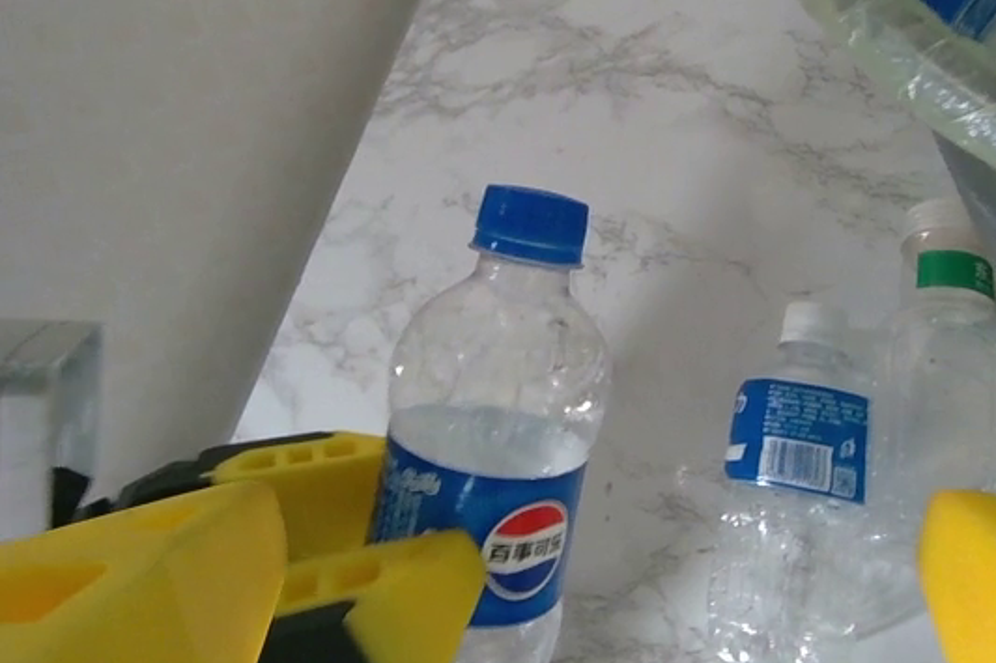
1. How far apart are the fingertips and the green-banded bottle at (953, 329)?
Around 12.4 in, I'd say.
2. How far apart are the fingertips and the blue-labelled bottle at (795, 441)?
Around 9.6 in, I'd say.
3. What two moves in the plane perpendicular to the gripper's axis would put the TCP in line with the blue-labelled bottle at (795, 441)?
Shift 3.2 in right and 5.4 in down.
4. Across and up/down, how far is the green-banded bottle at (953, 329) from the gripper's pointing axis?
The gripper should go 6.7 in right and 4.5 in down.
